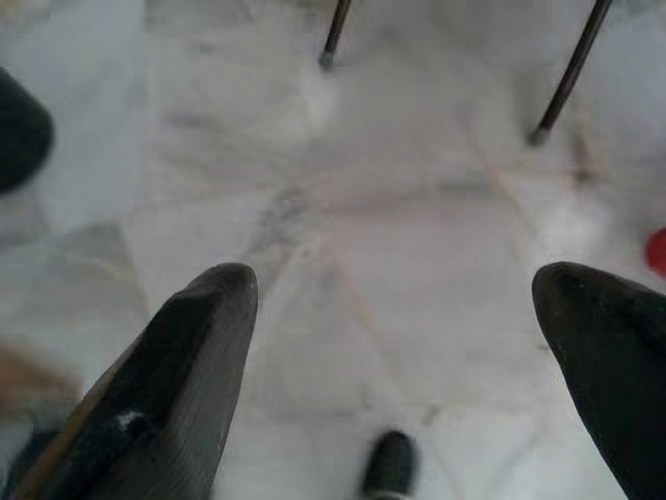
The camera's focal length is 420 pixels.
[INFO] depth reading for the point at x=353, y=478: 24 inches
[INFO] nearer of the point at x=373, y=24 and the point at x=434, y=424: The point at x=434, y=424
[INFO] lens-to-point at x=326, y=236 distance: 29 inches
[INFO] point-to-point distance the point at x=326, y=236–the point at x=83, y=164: 20 inches
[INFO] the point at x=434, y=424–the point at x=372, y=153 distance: 19 inches
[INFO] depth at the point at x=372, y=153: 31 inches
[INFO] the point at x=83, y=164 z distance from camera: 33 inches
